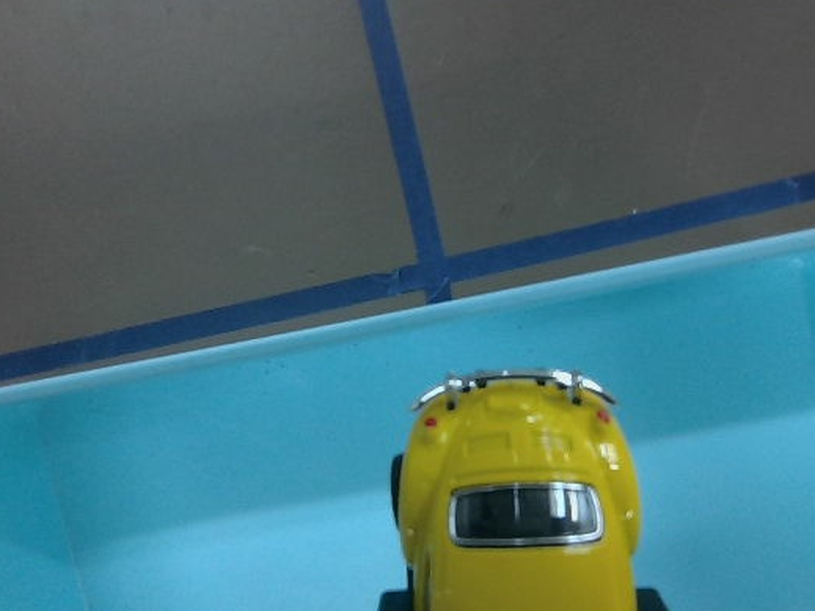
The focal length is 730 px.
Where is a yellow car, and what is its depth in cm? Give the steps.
Position in the image: (515, 493)
Endpoints: (405, 558), (628, 558)
Apparent size = 628 − 405 = 223 px
Physical size ≈ 4.3 cm
Distance = focal length × physical size ÷ apparent size = 730 × 4.3 ÷ 223 = 14.1 cm
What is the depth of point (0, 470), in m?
0.262
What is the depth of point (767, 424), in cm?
27.8
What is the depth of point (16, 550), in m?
0.264
